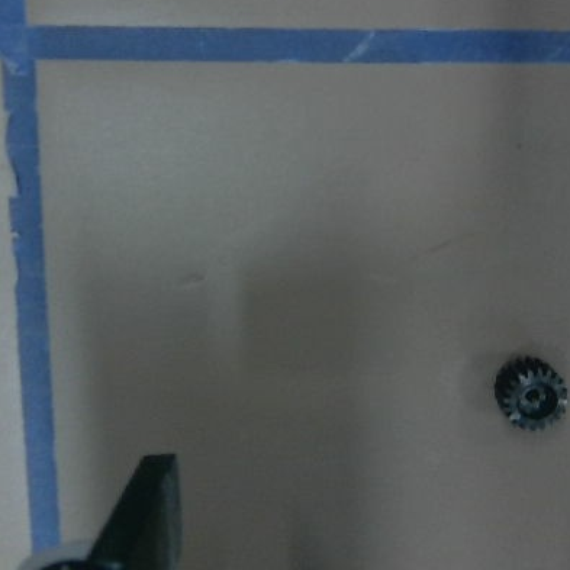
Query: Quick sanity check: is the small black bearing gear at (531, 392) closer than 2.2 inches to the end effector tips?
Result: No.
